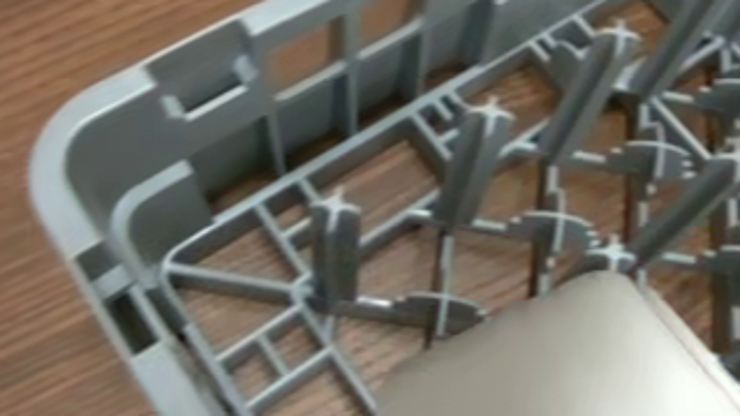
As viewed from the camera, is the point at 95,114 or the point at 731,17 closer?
the point at 95,114

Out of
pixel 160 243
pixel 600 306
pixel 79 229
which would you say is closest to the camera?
pixel 600 306

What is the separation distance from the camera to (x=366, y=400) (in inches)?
10.17

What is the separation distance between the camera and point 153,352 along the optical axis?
0.181 meters

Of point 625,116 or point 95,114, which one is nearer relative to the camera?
point 95,114

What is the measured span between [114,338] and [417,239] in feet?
0.445

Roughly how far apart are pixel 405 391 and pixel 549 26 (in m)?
0.239

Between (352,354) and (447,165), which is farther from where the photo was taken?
(447,165)

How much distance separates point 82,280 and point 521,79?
203 millimetres

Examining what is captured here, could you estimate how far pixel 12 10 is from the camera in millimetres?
342

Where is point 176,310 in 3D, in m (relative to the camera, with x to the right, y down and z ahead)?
(-0.064, 0.035, 0.260)

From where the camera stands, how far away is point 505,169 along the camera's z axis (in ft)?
0.997

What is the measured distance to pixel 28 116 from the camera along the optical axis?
31.9 centimetres

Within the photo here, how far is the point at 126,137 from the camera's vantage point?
215 millimetres

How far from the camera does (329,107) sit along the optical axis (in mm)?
276

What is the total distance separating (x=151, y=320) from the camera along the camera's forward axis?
185 millimetres

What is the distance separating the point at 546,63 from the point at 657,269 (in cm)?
10.0

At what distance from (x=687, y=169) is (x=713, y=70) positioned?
2.19 inches

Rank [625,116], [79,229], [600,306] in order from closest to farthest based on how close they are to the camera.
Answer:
[600,306] → [79,229] → [625,116]

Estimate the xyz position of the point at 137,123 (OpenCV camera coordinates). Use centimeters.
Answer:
(-6.4, -2.3, 21.4)

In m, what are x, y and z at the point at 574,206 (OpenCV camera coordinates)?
(0.083, -0.001, 0.298)

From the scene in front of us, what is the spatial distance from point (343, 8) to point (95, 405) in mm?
161

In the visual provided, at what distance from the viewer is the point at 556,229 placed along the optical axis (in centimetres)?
28.6
